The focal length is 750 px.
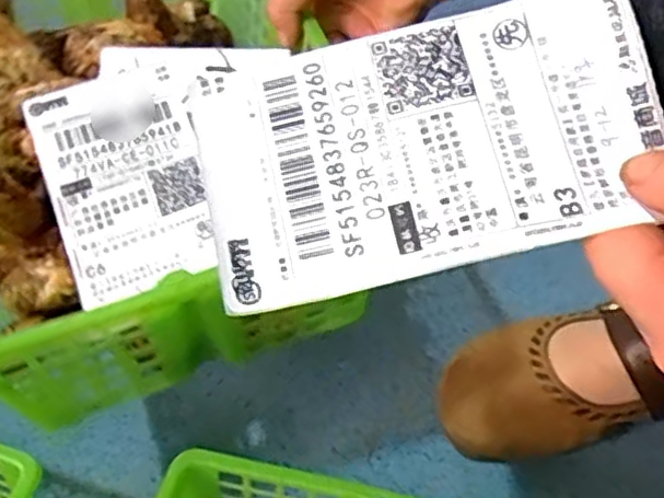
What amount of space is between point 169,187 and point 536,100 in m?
0.207

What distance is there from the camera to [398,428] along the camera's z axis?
0.508 m

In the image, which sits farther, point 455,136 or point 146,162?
point 146,162

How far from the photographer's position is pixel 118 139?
376 mm

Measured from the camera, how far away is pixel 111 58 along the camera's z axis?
1.540 feet

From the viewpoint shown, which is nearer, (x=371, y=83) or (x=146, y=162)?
(x=371, y=83)

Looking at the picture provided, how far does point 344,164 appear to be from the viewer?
0.705 feet

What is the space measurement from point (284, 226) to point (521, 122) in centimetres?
7.3

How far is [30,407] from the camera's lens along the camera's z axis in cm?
35.3

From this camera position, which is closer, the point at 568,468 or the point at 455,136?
the point at 455,136

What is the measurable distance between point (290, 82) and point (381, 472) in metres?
0.331

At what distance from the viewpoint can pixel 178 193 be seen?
1.211 feet

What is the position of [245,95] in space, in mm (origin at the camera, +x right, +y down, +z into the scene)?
(-26, -46, 224)

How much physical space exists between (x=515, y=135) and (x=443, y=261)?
43mm

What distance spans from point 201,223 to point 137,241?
0.107ft

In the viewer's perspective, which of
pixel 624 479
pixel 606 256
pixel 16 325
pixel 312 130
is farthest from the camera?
pixel 624 479

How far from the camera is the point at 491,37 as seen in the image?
0.223 m

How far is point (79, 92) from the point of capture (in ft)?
1.258

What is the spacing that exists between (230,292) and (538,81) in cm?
10.8

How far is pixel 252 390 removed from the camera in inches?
20.32

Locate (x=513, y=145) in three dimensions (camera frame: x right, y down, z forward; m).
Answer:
(0.051, -0.029, 0.212)

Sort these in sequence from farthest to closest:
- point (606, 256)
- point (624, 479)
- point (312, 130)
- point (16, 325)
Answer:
point (624, 479)
point (16, 325)
point (312, 130)
point (606, 256)

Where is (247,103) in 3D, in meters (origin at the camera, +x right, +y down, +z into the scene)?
(-0.025, -0.044, 0.223)
